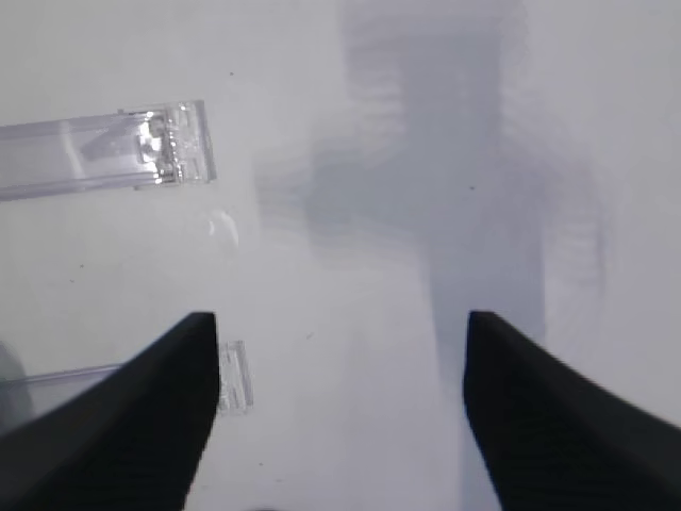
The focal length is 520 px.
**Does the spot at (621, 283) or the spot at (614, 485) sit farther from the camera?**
The spot at (621, 283) is farther.

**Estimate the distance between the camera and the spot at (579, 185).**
It's roughly 0.272 m from the lens.

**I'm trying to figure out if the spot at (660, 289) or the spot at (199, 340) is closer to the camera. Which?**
the spot at (199, 340)

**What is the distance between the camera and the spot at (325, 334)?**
Maybe 0.280 m.

